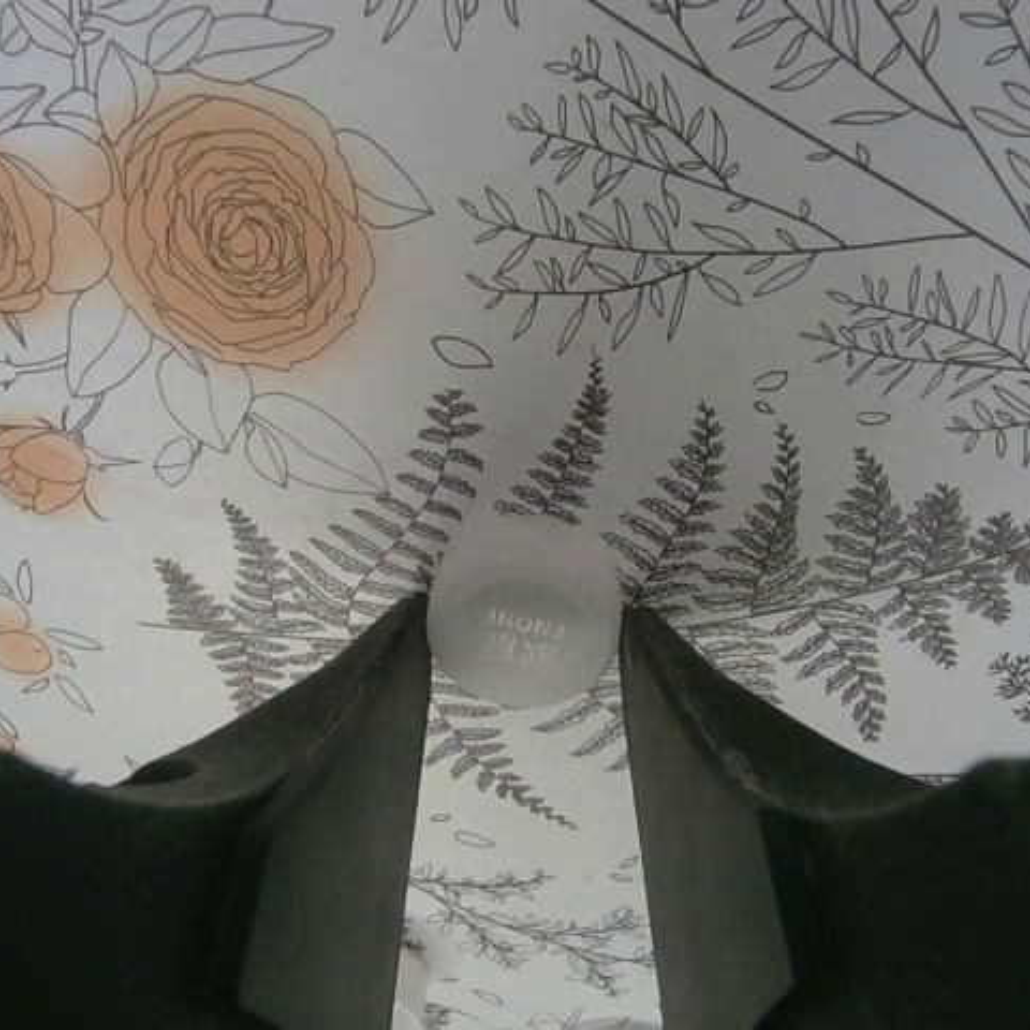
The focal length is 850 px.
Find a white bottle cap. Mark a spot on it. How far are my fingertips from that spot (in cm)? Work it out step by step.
Where the fingertips would meet: at (524, 620), depth ≈ 14.9 cm
White bottle cap: at (526, 589), depth ≈ 13.3 cm
Forward = object depth - fingertip depth = 13.3 - 14.9 = -1.6 cm
Right of the fingertips ≈ 0.1 cm
Down from the fingertips ≈ -0.7 cm
Straight-line distance = √(forward² + right² + down²) = √((-1.6)² + 0.1² + (-0.7)²) = 1.7 cm
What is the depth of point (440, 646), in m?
0.138
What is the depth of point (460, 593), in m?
0.135
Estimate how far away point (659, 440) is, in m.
0.132
